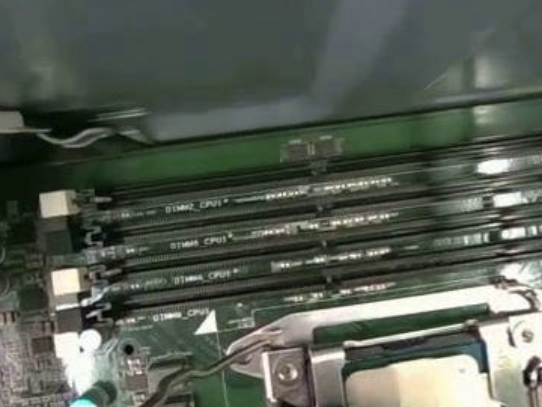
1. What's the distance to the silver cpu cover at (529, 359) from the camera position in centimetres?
16.9
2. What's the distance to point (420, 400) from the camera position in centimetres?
16.5
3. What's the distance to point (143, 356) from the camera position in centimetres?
17.3
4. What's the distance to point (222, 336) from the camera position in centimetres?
17.3
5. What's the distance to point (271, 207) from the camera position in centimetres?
17.2
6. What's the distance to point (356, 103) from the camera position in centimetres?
15.4
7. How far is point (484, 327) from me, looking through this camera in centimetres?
16.7
